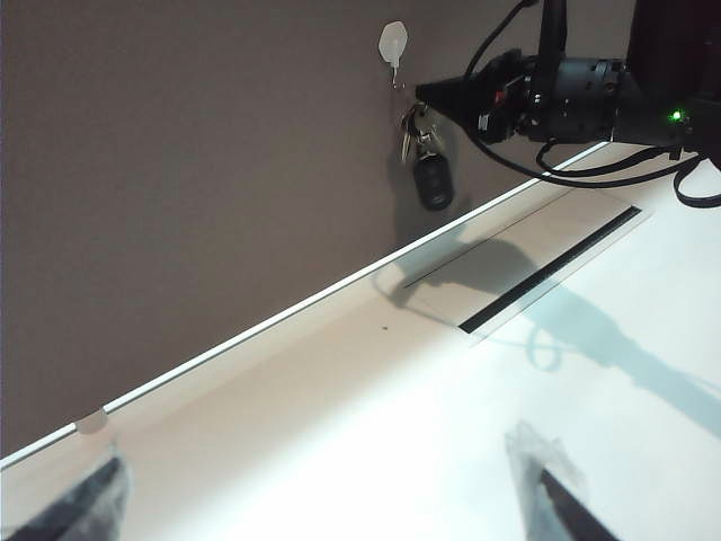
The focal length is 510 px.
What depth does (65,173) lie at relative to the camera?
11.88 inches

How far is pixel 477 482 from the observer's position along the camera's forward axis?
1.280ft

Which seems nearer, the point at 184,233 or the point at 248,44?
the point at 248,44

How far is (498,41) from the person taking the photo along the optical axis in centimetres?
51.9

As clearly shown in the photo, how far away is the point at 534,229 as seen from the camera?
2.163ft

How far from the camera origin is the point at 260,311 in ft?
1.57

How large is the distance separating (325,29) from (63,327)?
27.9 centimetres

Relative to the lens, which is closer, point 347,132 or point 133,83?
point 133,83

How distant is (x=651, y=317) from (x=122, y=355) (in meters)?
0.51

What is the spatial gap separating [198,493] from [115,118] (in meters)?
0.27

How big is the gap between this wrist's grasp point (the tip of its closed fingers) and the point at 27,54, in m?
0.28

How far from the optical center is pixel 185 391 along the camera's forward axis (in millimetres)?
449

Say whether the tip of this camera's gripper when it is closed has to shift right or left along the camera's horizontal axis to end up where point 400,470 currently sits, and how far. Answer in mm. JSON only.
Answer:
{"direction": "right", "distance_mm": 33}

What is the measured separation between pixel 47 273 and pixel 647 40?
400 mm

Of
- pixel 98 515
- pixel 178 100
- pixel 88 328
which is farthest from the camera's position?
pixel 88 328

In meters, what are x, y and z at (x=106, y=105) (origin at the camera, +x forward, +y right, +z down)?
(0.298, -0.153, -0.097)

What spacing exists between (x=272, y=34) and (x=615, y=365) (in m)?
0.41

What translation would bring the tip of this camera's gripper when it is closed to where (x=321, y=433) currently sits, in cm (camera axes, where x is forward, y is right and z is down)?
(32.5, -3.0, 9.4)

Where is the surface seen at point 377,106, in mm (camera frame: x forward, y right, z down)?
(452, 7, -146)

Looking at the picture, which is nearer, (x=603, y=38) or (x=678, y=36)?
(x=678, y=36)

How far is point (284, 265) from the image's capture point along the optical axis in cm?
46.9

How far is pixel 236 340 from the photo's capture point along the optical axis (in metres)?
0.50

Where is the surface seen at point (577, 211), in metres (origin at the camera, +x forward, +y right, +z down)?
(0.694, 0.281, -0.082)

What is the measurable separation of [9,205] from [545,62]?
1.155 feet

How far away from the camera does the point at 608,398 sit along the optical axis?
455 millimetres

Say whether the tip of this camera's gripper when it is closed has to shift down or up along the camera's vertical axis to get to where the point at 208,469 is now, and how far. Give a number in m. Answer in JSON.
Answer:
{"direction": "down", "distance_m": 0.113}

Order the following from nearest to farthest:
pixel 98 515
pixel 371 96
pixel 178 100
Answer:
pixel 98 515 → pixel 178 100 → pixel 371 96
